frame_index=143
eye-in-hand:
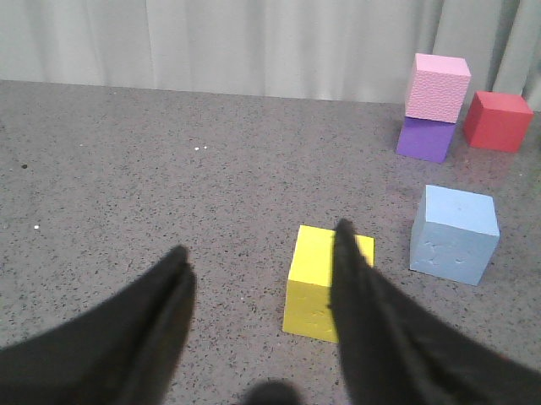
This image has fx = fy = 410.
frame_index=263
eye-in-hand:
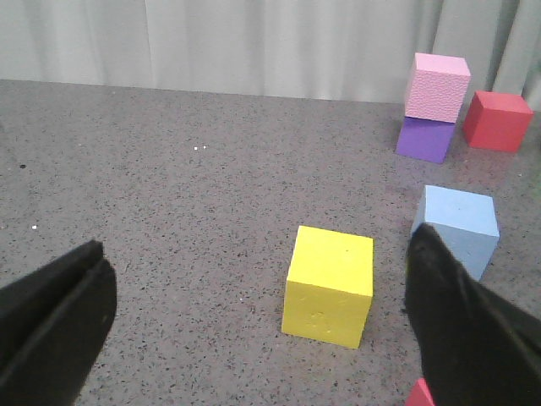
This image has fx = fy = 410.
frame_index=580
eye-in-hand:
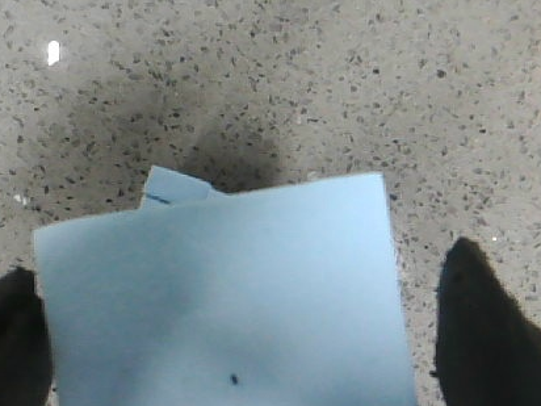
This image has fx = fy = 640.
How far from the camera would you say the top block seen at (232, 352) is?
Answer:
0.107 meters
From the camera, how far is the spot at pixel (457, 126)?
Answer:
0.231 meters
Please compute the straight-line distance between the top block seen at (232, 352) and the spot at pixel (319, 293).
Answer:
0.017 meters
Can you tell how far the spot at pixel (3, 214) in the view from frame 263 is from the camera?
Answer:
0.428 meters
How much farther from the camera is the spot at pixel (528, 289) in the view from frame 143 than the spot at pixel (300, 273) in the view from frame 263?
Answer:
0.080 meters
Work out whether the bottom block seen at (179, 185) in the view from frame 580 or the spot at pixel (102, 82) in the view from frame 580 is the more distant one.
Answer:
The spot at pixel (102, 82) in the view from frame 580
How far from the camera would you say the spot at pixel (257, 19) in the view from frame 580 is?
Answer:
0.227 meters
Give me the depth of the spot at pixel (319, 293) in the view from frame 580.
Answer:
0.108 meters
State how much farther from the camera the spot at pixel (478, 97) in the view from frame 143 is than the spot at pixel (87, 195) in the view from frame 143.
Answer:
0.118 meters
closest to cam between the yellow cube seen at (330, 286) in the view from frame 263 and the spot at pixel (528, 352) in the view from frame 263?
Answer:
The spot at pixel (528, 352) in the view from frame 263
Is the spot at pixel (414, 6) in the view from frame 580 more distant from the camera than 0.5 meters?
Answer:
No
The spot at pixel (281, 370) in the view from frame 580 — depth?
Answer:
0.107 meters
